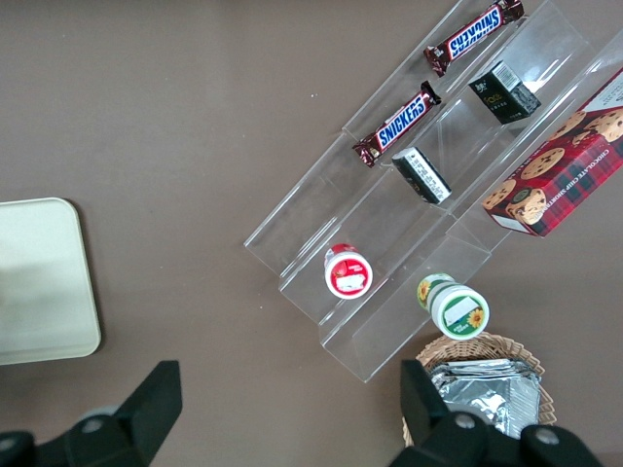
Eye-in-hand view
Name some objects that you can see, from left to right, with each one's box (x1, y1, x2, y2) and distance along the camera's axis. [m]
1. white jar: [324, 243, 373, 300]; 0.393 m
2. candy bar: [352, 82, 441, 167]; 0.508 m
3. wicker basket: [403, 332, 557, 446]; 0.619 m
4. white jar: [418, 273, 490, 341]; 0.365 m
5. small black box: [469, 61, 540, 124]; 0.430 m

